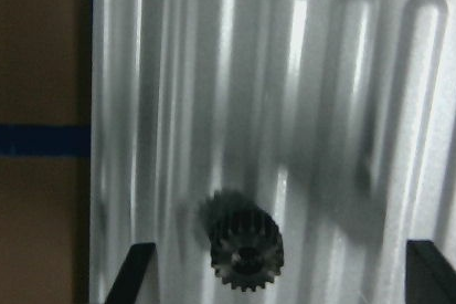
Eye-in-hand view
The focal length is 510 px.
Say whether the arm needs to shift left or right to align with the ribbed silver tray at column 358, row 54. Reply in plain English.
Easy: right.
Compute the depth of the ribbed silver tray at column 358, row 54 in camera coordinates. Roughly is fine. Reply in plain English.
Looks like 14 centimetres.
